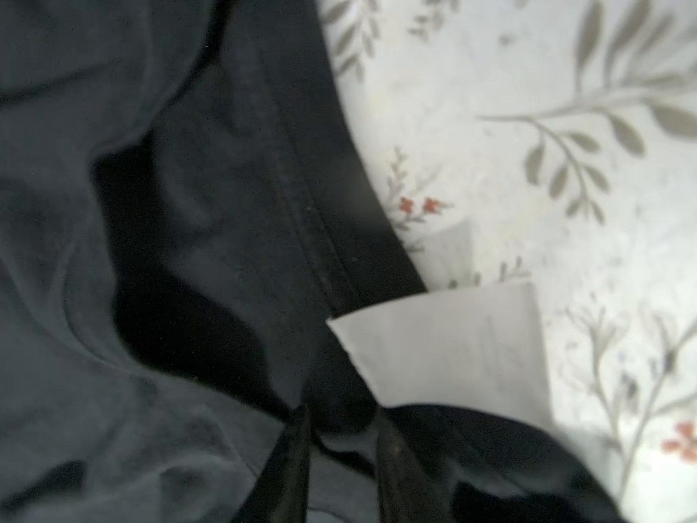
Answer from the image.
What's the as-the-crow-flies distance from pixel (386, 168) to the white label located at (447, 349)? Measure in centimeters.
Estimated: 5.2 centimeters.
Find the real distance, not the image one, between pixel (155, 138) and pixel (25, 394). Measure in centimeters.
About 10.8 centimeters apart.
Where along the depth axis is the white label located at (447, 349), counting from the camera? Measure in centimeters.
It's roughly 8.7 centimeters from the lens.
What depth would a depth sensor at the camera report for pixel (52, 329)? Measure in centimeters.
It's 9.7 centimeters away.
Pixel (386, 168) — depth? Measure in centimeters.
8.1 centimeters or so.
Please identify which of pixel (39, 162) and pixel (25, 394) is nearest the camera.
Pixel (39, 162) is closer to the camera.
